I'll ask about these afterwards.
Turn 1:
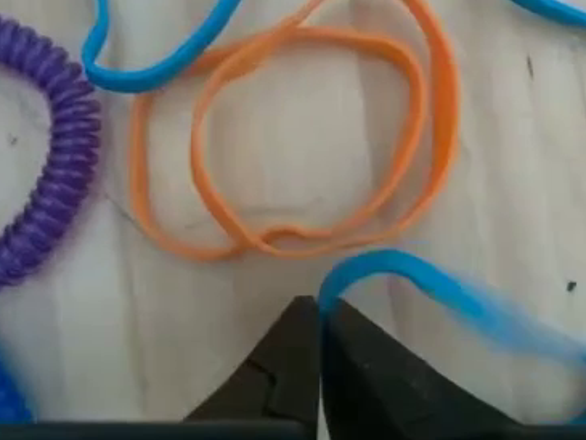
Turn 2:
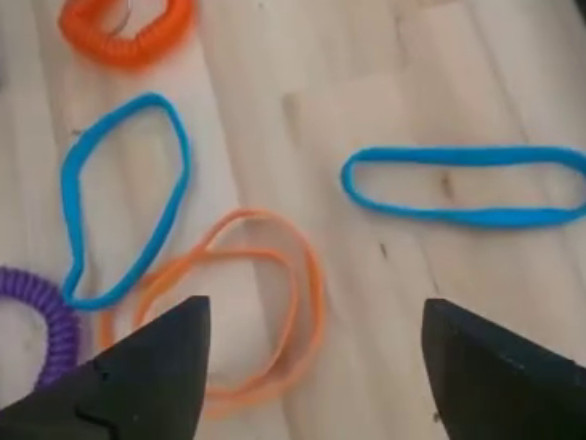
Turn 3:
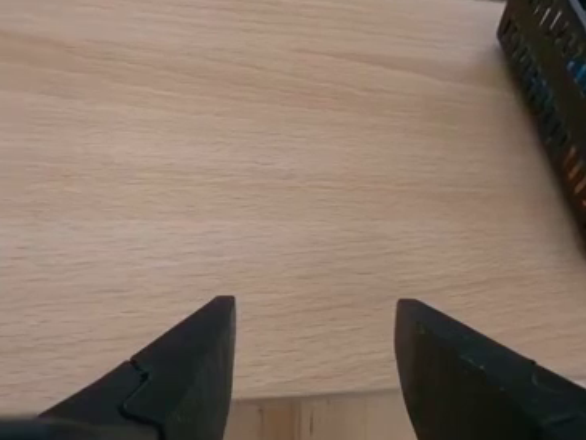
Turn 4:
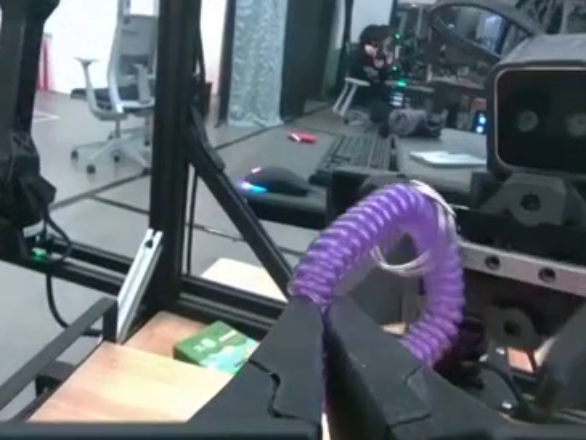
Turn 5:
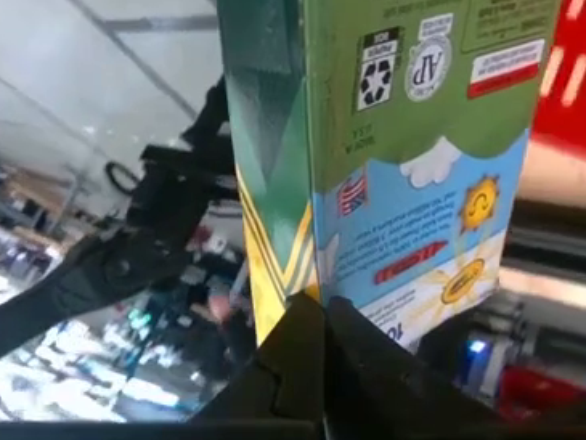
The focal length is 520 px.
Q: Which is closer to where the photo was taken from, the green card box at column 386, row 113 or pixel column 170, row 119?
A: The green card box at column 386, row 113.
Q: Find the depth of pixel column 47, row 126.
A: 345.4 cm.
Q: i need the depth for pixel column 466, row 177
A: 12.2 cm.
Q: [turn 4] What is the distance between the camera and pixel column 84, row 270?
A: 68.8 cm.
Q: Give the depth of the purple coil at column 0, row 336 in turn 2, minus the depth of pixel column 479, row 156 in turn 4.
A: -88.4 cm.
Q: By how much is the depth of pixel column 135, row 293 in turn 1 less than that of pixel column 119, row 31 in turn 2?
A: 8.0 cm.
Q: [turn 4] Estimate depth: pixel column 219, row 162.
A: 58.8 cm.
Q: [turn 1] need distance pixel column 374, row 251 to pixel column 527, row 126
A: 4.6 cm.
